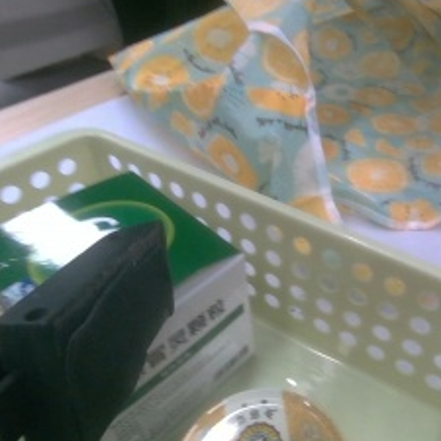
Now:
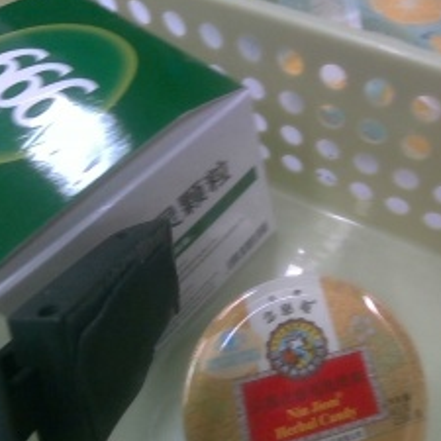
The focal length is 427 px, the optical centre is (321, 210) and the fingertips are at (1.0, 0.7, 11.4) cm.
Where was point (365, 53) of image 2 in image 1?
[323, 234]
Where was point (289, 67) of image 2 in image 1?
[273, 236]
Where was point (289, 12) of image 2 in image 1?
[274, 203]
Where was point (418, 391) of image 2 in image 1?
out of view
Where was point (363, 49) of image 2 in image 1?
[321, 231]
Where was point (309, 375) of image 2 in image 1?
out of view
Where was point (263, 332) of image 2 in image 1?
[235, 431]
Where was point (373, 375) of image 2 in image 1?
out of view
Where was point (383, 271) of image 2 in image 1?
[334, 390]
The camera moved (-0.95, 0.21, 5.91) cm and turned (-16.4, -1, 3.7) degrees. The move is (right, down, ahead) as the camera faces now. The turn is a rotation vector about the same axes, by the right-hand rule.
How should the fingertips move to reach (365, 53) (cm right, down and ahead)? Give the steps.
In image 1: (323, 234)
Lens distortion: small
Without the rotation = (323, 234) rotated by (16.4, 1, -3.7) degrees = (328, 110)
Parallax in y = 110 - 53 = 57 px
Pixels from centre = 110 - 210 = -100 px
Depth = (focal length · move down - pixels from centre · move ahead) / parallax = (427 · 0.21 - (-100) · 5.91) / 57 = (89.67 - (-591)) / 57 = 680.67 / 57 = 11.9 cm
Right of the camera = (x - centre x) · depth / focal length = (365 - 321) · 11.9 / 427 = 1.2 cm
Down from the camera = (y - centre y) · depth / focal length = (53 - 210) · 11.9 / 427 = -4.4 cm
From the fingertips = (right, down, depth) - fingertips = (1.2, -4.4, 11.9) - (1.0, 0.7, 11.4) = (0.2, -5.1, 0.5) cm
If I closed now, would that point be between the fingertips? no
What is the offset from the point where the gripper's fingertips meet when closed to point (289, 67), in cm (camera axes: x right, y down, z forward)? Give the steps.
In image 1: (273, 236)
Lens distortion: small
Without the rotation = (273, 236) rotated by (16.4, 1, -3.7) degrees = (277, 115)
Parallax in y = 115 - 67 = 48 px
Pixels from centre = 115 - 210 = -95 px
Depth = (focal length · move down - pixels from centre · move ahead) / parallax = (427 · 0.21 - (-95) · 5.91) / 48 = (89.67 - (-561.45)) / 48 = 651.12 / 48 = 13.6 cm
Right of the camera = (x - centre x) · depth / focal length = (289 - 321) · 13.6 / 427 = -1.0 cm
Down from the camera = (y - centre y) · depth / focal length = (67 - 210) · 13.6 / 427 = -4.6 cm
From the fingertips = (right, down, depth) - fingertips = (-1.0, -4.6, 13.6) - (1.0, 0.7, 11.4) = (-2.0, -5.3, 2.2) cm
If I closed now, would that point be between the fingertips? no
